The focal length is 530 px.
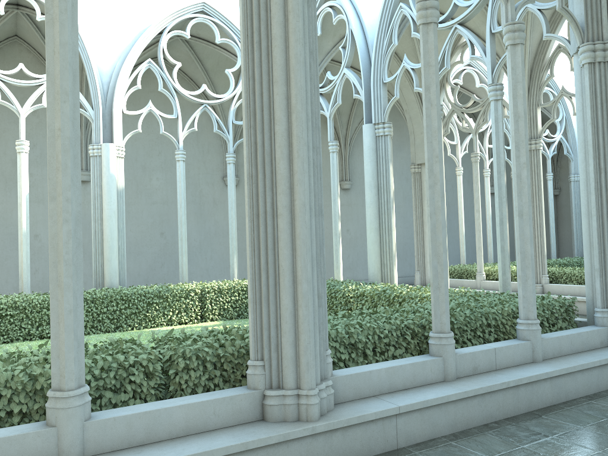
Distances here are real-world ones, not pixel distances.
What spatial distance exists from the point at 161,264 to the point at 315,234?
1293cm

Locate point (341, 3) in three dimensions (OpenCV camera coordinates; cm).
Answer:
(81, -490, 1152)

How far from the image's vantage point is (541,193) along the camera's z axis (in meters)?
12.6

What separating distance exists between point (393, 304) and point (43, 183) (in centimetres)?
1104

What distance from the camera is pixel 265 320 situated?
4.09 meters

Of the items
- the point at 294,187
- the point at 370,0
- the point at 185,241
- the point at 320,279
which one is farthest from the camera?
the point at 185,241

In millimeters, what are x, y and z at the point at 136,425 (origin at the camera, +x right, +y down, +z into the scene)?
(-1140, 1346, 3590)

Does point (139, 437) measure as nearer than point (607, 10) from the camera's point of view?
Yes

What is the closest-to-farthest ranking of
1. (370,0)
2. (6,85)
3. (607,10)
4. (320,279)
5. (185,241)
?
(320,279) → (607,10) → (370,0) → (185,241) → (6,85)

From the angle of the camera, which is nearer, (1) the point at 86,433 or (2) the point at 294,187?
(1) the point at 86,433

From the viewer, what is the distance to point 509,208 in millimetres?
24400

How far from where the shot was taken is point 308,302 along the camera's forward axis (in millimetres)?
4042

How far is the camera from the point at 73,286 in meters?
3.45

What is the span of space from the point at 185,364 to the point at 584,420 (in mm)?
3637

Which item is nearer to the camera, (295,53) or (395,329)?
(295,53)

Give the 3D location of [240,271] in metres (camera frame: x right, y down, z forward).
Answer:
(-2.14, 1.46, 17.64)

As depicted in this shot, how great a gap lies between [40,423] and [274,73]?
2.98 meters

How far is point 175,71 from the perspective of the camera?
41.2 feet

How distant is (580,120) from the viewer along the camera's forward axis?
680 centimetres

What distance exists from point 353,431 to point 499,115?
18.9 feet

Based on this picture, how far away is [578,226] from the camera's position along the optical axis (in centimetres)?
1999

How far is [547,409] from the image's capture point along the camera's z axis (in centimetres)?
517

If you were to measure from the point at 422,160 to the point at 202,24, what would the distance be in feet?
24.2
